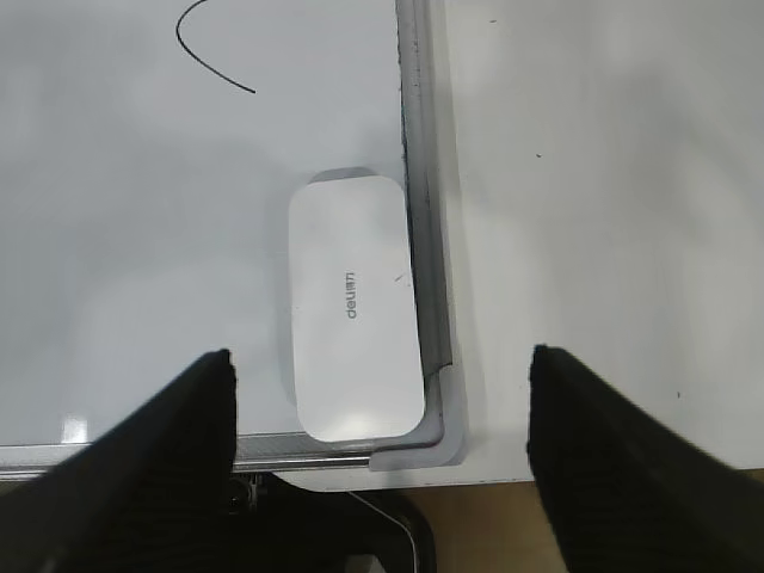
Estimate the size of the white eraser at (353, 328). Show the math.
Actual size: about 12.9 cm
Endpoints: (339, 179), (364, 438)
Apparent size = sqrt((364 - 339)^2 + (438 - 179)^2) = 260 px
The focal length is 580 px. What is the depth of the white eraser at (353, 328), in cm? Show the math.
Depth = focal length * actual size / apparent size = 580 * 12.9 / 260 = 28.8 cm
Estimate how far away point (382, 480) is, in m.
0.286
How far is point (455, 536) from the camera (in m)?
0.407
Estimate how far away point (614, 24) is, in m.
0.348
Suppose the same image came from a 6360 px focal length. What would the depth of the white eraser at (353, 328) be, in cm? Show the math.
Depth = focal length * actual size / apparent size = 6360 * 12.9 / 260 = 315.6 cm
